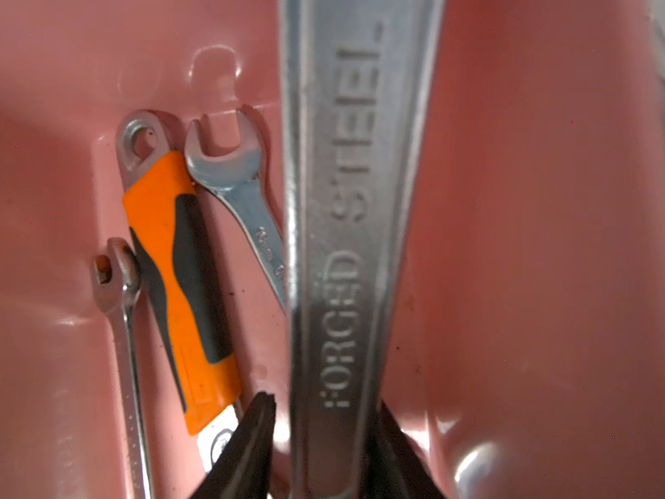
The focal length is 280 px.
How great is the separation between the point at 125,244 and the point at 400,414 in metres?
0.136

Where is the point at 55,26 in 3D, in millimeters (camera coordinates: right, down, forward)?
(-85, -64, 79)

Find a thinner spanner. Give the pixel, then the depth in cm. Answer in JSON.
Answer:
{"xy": [121, 324], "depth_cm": 11.2}

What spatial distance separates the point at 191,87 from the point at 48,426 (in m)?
0.135

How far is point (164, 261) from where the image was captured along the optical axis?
107 mm

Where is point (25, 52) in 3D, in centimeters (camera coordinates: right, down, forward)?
(-9.7, -5.8, 8.0)

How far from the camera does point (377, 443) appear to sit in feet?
0.244

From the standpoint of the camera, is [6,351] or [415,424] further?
[415,424]

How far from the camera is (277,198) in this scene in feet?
0.395

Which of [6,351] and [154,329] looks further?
[154,329]

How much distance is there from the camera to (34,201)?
9.4 cm

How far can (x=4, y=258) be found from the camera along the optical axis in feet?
0.279

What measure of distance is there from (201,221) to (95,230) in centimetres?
5.2

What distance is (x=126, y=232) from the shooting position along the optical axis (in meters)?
0.119

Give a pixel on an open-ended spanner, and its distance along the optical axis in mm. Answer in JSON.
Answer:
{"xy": [239, 181], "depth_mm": 117}

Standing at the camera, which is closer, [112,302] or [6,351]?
[6,351]

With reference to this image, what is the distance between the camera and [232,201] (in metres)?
0.117

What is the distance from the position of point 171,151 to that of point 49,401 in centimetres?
10.0

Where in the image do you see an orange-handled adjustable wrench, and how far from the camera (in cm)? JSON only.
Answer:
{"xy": [186, 280], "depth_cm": 10.8}

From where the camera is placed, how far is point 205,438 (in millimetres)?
110
